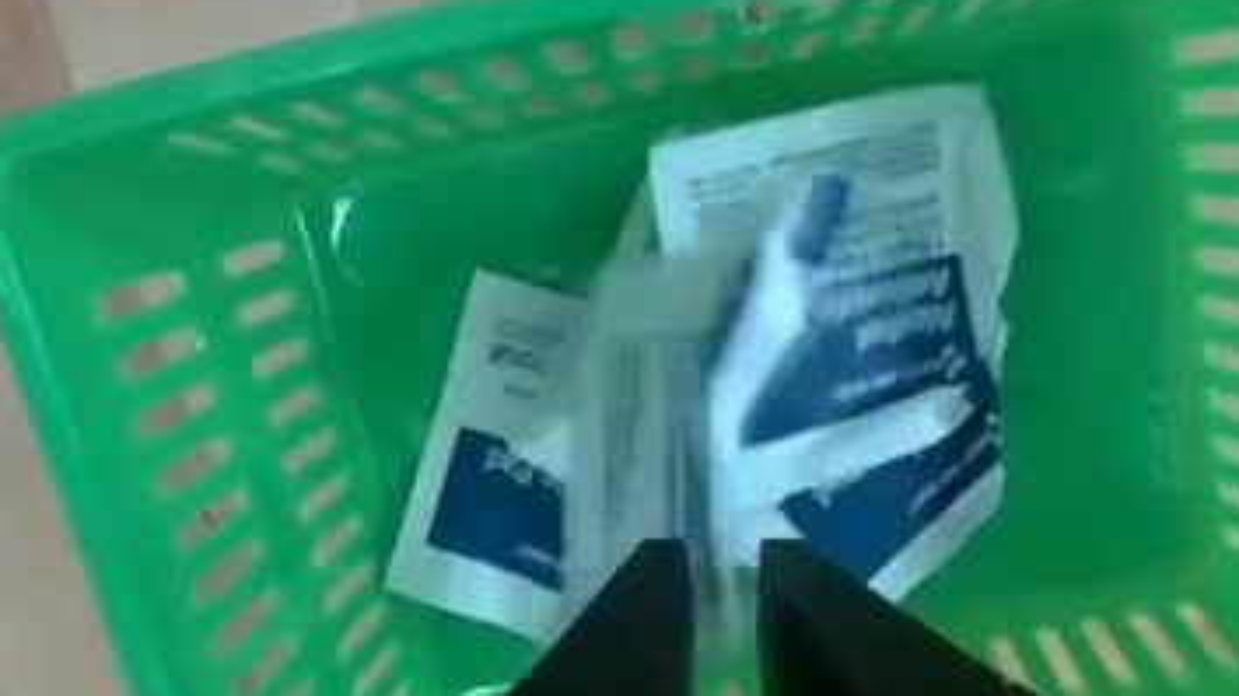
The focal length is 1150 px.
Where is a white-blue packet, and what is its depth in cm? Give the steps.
Position in the image: (477, 564)
Opposite edges: (466, 615), (560, 297)
Apparent span = sqrt((560 - 466)**2 + (615 - 297)**2) = 332 px
Real span ~ 4.9 cm
Distance from the camera = focal length * real span / apparent span = 1150 * 4.9 / 332 = 17.0 cm
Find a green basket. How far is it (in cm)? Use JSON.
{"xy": [1230, 5], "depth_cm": 13.8}
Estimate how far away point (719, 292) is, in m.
0.141
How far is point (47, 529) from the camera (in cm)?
18.5
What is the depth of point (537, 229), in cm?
16.6
